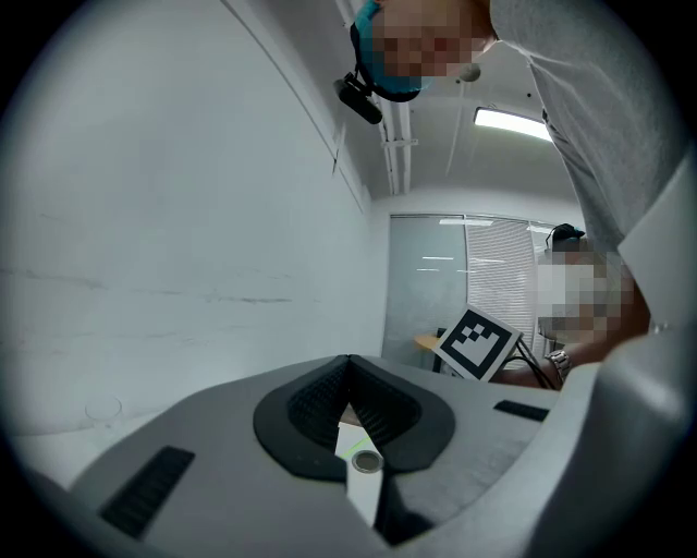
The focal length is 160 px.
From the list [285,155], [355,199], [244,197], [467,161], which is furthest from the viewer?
[467,161]

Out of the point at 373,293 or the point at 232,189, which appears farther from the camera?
the point at 373,293

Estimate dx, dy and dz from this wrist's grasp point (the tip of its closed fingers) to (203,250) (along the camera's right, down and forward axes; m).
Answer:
(-0.420, -0.134, 0.265)

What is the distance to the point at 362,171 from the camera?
185.5 centimetres

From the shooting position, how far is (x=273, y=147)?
0.56m

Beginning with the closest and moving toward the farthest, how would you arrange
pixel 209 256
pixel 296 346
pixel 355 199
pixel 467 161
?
pixel 209 256 → pixel 296 346 → pixel 355 199 → pixel 467 161

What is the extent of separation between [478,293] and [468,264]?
1.380 feet

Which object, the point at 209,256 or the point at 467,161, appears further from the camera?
the point at 467,161

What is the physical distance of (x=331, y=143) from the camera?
103.2cm

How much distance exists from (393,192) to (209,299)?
2.50 m

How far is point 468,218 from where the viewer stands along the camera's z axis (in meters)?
1.94

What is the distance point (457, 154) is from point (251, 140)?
118.00 inches

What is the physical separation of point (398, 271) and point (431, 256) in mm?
514

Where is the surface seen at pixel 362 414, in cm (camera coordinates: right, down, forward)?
(0.9, 8.3, 8.3)

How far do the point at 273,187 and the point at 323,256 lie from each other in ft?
1.84

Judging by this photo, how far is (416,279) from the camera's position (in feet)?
7.02

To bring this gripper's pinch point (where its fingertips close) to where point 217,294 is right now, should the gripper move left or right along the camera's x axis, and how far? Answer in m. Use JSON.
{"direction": "left", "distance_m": 0.411}

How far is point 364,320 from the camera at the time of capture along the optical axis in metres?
2.20

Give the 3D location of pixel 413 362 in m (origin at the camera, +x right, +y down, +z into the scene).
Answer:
(0.909, 1.175, 2.062)

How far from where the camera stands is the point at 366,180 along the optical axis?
6.762 feet

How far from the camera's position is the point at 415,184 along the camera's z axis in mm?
2160

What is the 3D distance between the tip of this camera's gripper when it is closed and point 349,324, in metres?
1.60

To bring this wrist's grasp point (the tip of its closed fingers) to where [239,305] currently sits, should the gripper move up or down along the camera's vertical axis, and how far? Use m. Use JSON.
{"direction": "down", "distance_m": 0.042}

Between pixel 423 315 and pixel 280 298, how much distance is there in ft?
6.39

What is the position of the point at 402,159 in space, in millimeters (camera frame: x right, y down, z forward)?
(646, -1415, 1656)

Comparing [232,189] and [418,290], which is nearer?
[232,189]

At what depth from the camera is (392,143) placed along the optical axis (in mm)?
1392
